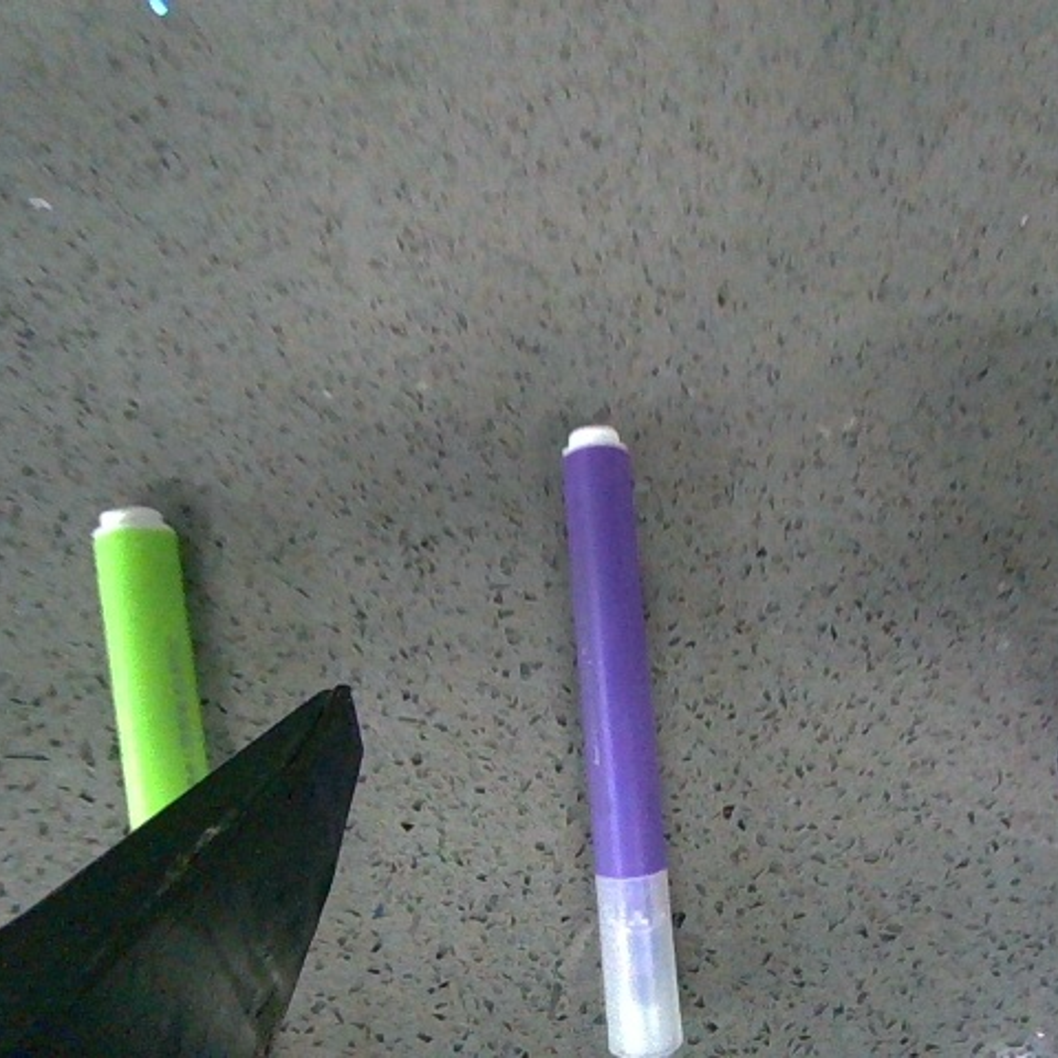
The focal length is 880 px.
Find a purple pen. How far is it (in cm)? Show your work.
Location: (613, 666)
Edge pixels: (584, 745), (654, 739)
Size in pixels = sqrt((654 - 584)^2 + (745 - 739)^2) = 70 px
True size ≈ 1.5 cm
Distance = focal length * true size / size in pixels = 880 * 1.5 / 70 = 18.9 cm
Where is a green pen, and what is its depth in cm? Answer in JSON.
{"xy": [133, 541], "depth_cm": 17.6}
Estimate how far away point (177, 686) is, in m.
0.175
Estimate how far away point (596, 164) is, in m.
0.218
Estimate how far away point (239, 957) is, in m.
0.075
